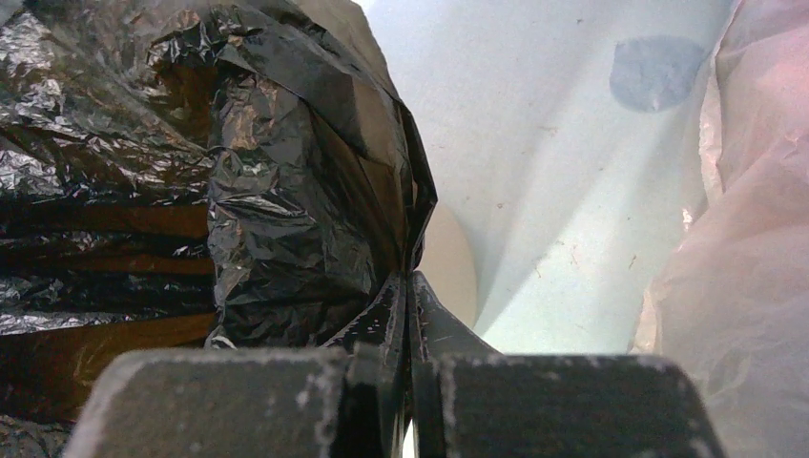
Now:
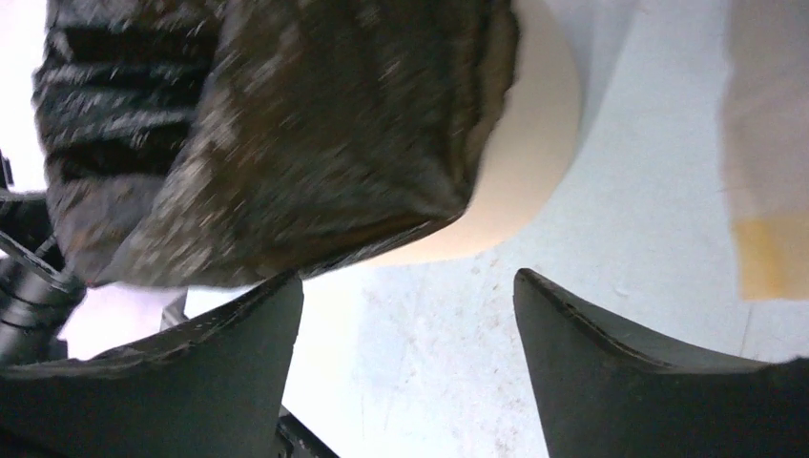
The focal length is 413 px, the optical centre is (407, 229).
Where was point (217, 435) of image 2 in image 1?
on the gripper
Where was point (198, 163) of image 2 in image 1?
moved
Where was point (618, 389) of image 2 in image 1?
on the gripper
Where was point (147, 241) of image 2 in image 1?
moved
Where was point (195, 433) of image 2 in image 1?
on the gripper
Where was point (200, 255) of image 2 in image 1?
moved
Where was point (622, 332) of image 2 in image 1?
on the gripper
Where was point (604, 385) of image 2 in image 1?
on the gripper
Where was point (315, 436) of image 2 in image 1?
out of view
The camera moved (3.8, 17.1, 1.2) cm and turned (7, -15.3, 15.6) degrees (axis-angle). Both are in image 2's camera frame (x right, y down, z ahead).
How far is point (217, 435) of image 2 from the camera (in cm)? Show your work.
Same point in image 1: it moves with the camera, so can't triangulate
Estimated depth ~ 8.4 cm
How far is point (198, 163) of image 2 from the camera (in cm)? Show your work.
Same point in image 1: it moved, so can't triangulate
Estimated depth ~ 11.2 cm
